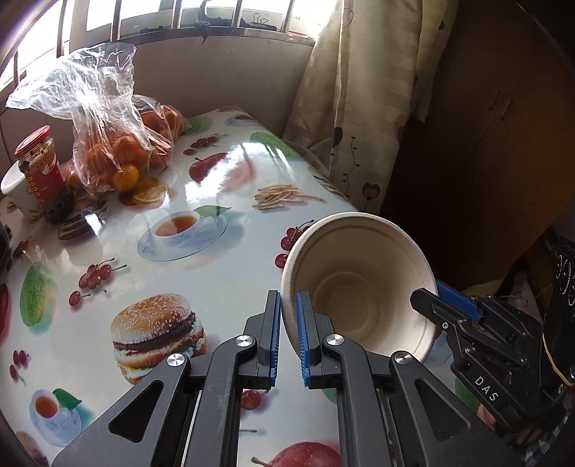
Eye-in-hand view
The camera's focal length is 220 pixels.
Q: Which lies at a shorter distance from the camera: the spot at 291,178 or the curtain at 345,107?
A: The spot at 291,178 is in front.
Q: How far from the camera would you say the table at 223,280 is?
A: About 0.210 m.
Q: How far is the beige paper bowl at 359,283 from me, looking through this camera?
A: Maybe 0.181 m.
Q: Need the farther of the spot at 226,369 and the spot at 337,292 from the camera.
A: I think the spot at 337,292.
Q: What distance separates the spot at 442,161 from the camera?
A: Looks like 0.634 m.
